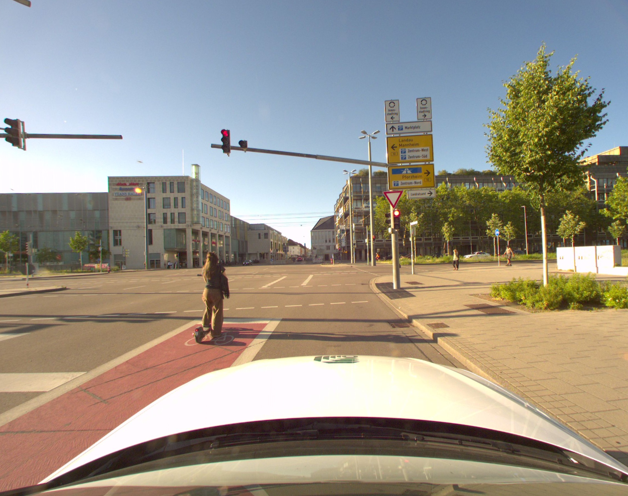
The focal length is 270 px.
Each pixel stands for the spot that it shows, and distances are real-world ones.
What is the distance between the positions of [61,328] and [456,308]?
358 inches

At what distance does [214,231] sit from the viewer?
7745cm

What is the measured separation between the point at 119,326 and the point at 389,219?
186ft

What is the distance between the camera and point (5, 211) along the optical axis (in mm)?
63822

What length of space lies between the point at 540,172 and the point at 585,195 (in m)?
75.3

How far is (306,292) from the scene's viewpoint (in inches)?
432

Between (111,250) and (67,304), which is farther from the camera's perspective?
(111,250)

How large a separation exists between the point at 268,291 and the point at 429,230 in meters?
62.6

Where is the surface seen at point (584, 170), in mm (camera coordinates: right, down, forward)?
(6880, -1935, 6396)

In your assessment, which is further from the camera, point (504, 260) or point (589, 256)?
point (504, 260)

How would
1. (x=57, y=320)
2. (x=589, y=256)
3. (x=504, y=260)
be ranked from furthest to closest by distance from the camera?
(x=504, y=260), (x=589, y=256), (x=57, y=320)

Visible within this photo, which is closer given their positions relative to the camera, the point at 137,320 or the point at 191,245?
the point at 137,320

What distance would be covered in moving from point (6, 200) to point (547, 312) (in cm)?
9317

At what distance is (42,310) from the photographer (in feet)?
27.6

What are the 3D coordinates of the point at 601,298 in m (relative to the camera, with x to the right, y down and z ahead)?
(6.68, 1.15, 5.76)

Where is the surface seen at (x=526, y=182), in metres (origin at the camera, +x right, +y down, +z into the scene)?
(5.88, -1.78, 7.04)

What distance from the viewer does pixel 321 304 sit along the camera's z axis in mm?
8144

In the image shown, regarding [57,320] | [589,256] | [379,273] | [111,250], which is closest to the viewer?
[57,320]

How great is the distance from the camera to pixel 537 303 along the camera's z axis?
5939 millimetres

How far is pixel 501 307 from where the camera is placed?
20.4 ft

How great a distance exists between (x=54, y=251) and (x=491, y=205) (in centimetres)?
9895

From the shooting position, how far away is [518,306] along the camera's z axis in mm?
6289

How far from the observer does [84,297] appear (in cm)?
1122
